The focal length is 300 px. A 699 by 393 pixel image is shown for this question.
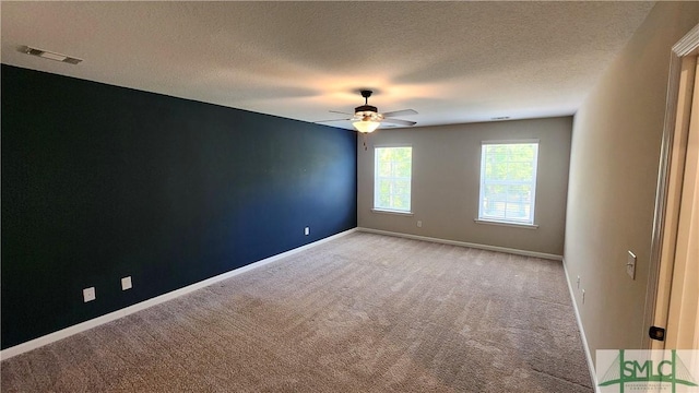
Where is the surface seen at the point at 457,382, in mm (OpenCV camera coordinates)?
(766, 1326, 2113)

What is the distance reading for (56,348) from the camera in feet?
8.20

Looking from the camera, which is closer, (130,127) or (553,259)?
(130,127)

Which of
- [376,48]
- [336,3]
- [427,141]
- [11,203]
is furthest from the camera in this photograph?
[427,141]

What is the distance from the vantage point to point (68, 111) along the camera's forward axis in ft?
8.59

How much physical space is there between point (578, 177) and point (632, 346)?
2622 mm

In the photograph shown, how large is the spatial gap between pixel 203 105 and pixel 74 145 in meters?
1.38

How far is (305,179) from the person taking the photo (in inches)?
208

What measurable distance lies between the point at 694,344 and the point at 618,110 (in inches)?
57.3

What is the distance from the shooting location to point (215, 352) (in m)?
2.45

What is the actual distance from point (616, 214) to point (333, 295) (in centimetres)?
269

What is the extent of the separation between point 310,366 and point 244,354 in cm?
58

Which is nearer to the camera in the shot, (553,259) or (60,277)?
(60,277)

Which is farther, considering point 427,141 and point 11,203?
point 427,141

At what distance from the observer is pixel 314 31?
172 centimetres

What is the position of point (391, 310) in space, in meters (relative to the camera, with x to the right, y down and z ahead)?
(0.45, 1.21, 3.14)

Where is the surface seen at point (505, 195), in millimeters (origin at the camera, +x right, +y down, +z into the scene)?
(2740, -10, 5227)

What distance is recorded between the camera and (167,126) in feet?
10.9

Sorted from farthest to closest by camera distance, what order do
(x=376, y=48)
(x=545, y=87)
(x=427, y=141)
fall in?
1. (x=427, y=141)
2. (x=545, y=87)
3. (x=376, y=48)

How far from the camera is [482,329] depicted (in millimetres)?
2785

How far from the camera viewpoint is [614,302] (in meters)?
1.81

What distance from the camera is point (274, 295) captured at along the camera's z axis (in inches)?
138

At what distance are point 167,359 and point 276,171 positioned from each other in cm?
292
